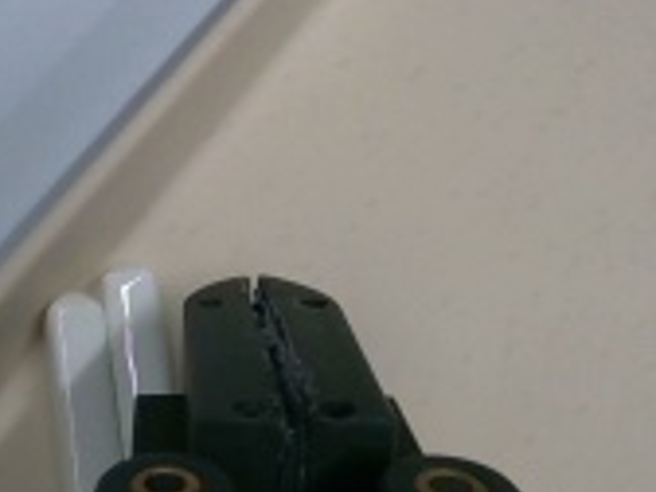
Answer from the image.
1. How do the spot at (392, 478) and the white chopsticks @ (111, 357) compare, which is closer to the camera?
the spot at (392, 478)
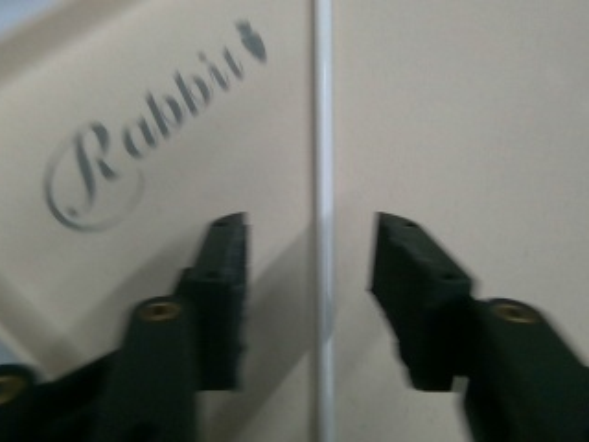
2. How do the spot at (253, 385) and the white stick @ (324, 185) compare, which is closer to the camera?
the spot at (253, 385)
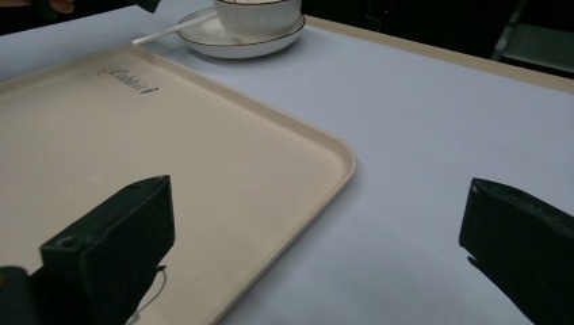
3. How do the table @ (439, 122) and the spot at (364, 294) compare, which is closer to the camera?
the spot at (364, 294)
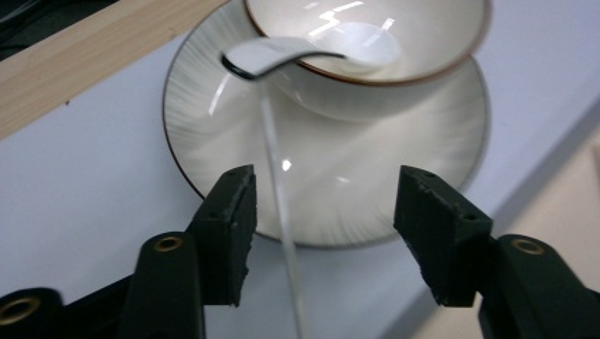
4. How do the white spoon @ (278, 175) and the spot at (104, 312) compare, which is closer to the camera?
the spot at (104, 312)
